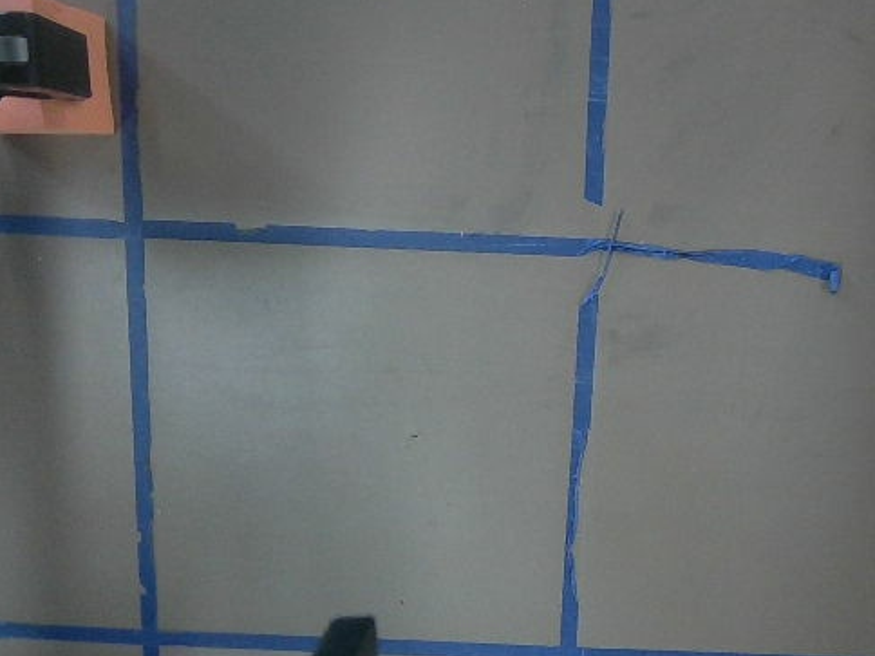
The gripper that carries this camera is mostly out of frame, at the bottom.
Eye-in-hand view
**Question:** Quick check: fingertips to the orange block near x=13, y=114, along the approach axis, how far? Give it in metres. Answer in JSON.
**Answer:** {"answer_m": 0.245}

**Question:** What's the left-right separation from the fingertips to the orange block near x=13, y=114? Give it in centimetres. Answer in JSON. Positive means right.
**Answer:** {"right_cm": -27.4}

